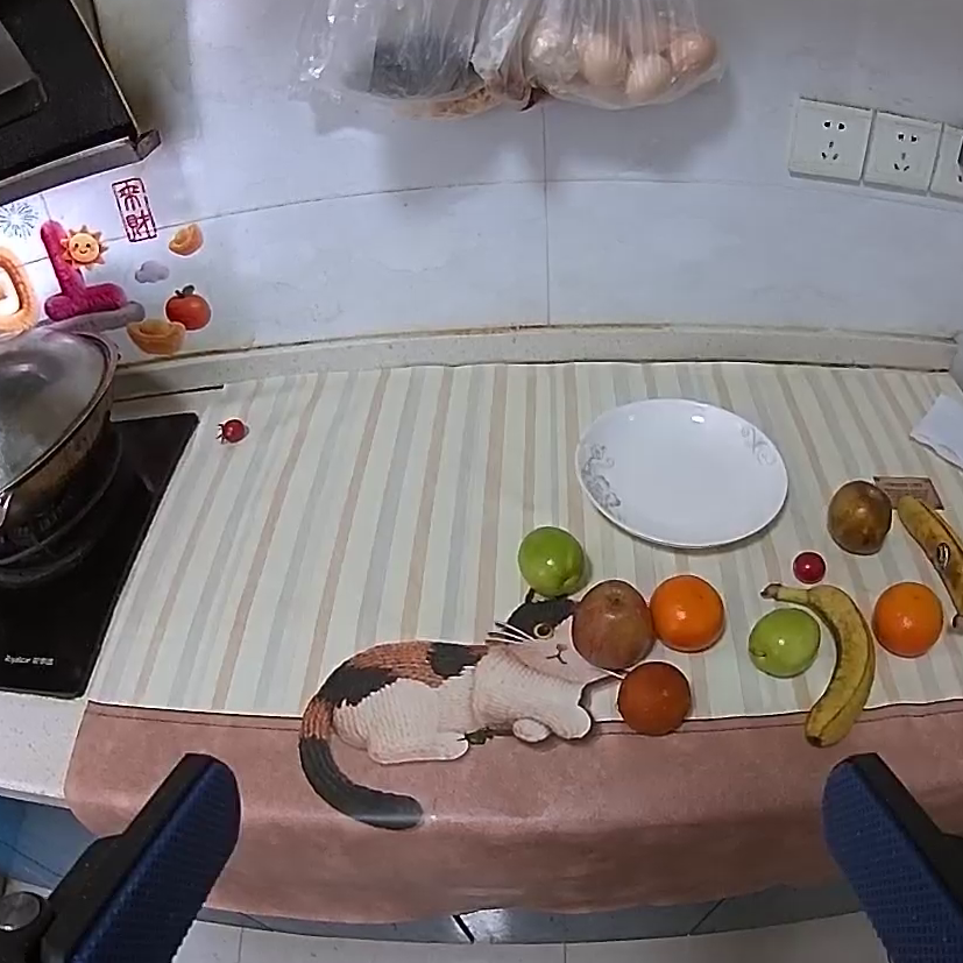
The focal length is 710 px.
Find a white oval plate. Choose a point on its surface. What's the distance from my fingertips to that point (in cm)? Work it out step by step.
Where the fingertips would meet: at (525, 735), depth ≈ 13.1 cm
White oval plate: at (674, 471), depth ≈ 69.4 cm
Ahead = object depth − fingertip depth = 69.4 − 13.1 = 56.3 cm
Right of the fingertips ≈ 14.7 cm
Down from the fingertips ≈ -11.3 cm
Straight-line distance = √(ahead² + right² + down²) = √(56.3² + 14.7² + (-11.3)²) = 59.3 cm
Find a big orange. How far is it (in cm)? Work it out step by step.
Location: (687, 613)
Edge pixels: (687, 574), (687, 651)
Apparent size = 651 − 574 = 77 px
Real size ≈ 6.0 cm
Distance = focal length × real size / apparent size = 710 × 6.0 / 77 = 55.3 cm
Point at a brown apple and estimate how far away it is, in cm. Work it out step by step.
Location: (610, 618)
Edge pixels: (613, 580), (613, 670)
Apparent size = 670 − 580 = 90 px
Real size ≈ 6.8 cm
Distance = focal length × real size / apparent size = 710 × 6.8 / 90 = 53.6 cm
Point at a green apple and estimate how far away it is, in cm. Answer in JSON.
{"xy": [785, 639], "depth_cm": 51.7}
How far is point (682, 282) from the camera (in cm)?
75.7
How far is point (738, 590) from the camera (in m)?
0.60
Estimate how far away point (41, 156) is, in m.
0.51
